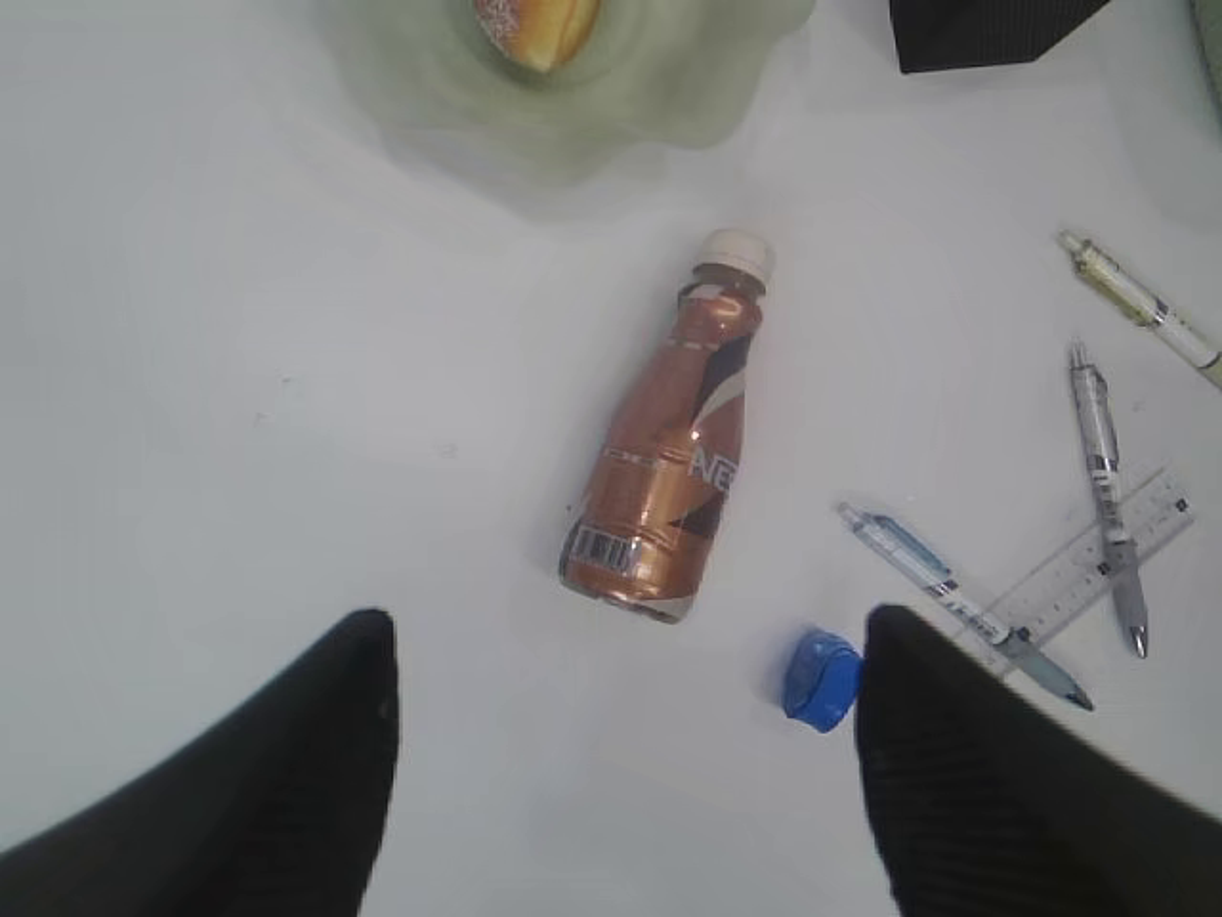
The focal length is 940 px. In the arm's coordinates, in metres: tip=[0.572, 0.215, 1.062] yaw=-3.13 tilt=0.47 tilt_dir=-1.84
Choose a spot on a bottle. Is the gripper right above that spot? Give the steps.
Bottle: at (638, 543)
Going straight down, the gripper lands at: (526, 553)
Error right in the image ≈ 0.040 m
Error up in the image ≈ 0.007 m
Image right, in the arm's axes = (cos(yaw), sin(yaw)) = (cos(-3.13), sin(-3.13)) = (-1.000, -0.012)
Image up, in the arm's axes = (-sin(yaw), cos(yaw)) = (0.012, -1.000)
Move = error right × image right + error up × image up = 0.040 × (-1.000, -0.012) + 0.007 × (0.012, -1.000) = (-0.040, -0.007) m
Target = tip + move = (0.572, 0.215) + (-0.040, -0.007) = (0.532, 0.208) m
Length of the move = √((-0.040)² + (-0.007)²) = 0.041 m
Lined up (within 0.02 m)? 0.041 ≥ 0.02, so no
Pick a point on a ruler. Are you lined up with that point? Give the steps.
Ruler: at (1066, 583)
Going straight down, the gripper lands at: (526, 553)
Error right in the image ≈ 0.248 m
Error up in the image ≈ -0.014 m
Image right, in the arm's axes = (cos(yaw), sin(yaw)) = (cos(-3.13), sin(-3.13)) = (-1.000, -0.012)
Image up, in the arm's axes = (-sin(yaw), cos(yaw)) = (0.012, -1.000)
Move = error right × image right + error up × image up = 0.248 × (-1.000, -0.012) + (-0.014) × (0.012, -1.000) = (-0.248, 0.011) m
Target = tip + move = (0.572, 0.215) + (-0.248, 0.011) = (0.324, 0.226) m
Length of the move = √((-0.248)² + 0.011²) = 0.248 m
Lined up (within 0.02 m)? 0.248 ≥ 0.02, so no
